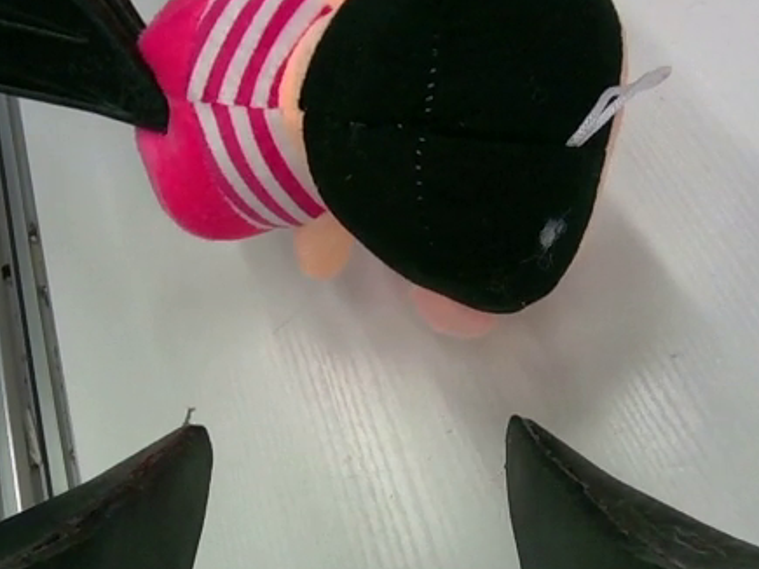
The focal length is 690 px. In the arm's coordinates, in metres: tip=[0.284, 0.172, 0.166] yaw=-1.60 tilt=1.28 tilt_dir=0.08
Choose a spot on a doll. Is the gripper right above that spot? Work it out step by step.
Doll: pixel (395, 119)
Spot straight below the gripper: (494, 525)
Offset right in the picture ≈ 0.011 m (measured in the arm's xy plane; from this camera angle, the point appears left of the landing spot)
Offset up in the picture ≈ 0.083 m
Picture right, in the arm's axes = (cos(yaw), sin(yaw)) = (cos(-1.60), sin(-1.60)) = (-0.029, -1.000)
Picture up, in the arm's axes = (-sin(yaw), cos(yaw)) = (1.000, -0.029)
Move = offset right × picture right + offset up × picture up = 0.011 × (-0.029, -1.000) + 0.083 × (1.000, -0.029) = (0.083, -0.013) m
Goal = tip + move = (0.284, 0.172) + (0.083, -0.013) = (0.367, 0.159) m
Length of the move = √(0.083² + (-0.013)²) = 0.084 m
Lined up (within 0.02 m)? 0.084 ≥ 0.02, so no
